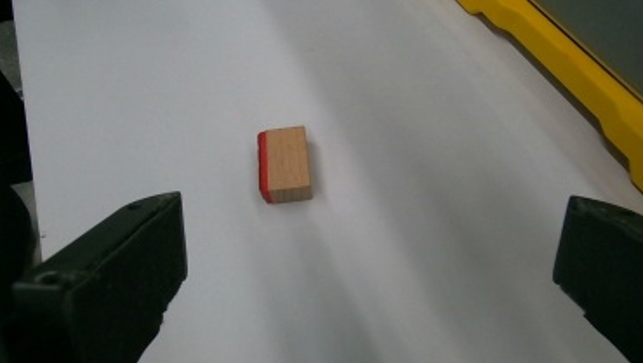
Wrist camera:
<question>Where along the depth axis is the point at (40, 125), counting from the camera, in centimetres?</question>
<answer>~22.3 centimetres</answer>
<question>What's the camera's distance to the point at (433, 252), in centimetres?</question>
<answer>~17.8 centimetres</answer>
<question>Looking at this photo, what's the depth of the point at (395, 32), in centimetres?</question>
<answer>~24.6 centimetres</answer>
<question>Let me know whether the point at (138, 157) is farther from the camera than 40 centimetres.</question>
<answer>no</answer>
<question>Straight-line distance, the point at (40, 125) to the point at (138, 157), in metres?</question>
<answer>~0.067 metres</answer>
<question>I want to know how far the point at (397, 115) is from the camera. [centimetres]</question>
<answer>~21.5 centimetres</answer>
